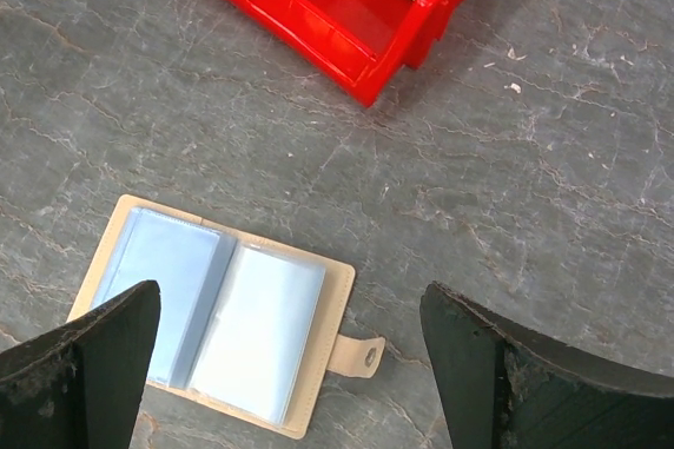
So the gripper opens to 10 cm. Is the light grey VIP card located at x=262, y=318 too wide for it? Nope.
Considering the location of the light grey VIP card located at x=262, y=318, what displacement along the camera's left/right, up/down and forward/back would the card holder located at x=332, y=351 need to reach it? 4.1 cm to the left; 2.0 cm up; 0.3 cm back.
